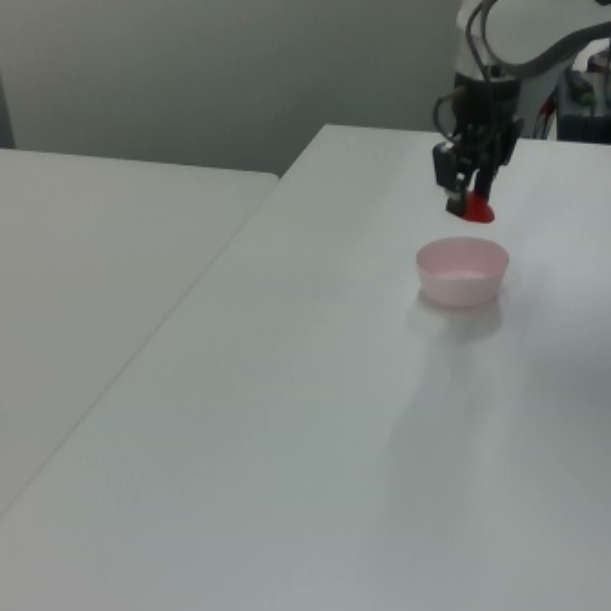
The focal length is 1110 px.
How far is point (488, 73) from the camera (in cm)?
122.0
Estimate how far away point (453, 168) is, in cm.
129.1
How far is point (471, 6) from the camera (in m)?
1.193
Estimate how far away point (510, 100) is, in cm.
125.4
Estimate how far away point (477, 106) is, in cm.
125.5
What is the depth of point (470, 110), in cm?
126.2
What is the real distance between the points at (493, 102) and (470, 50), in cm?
6.7
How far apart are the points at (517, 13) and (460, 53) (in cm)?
16.9
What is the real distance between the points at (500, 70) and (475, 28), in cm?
5.3
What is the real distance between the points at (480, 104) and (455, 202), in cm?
13.2
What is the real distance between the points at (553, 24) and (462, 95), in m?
0.215
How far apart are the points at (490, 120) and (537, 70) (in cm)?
16.8
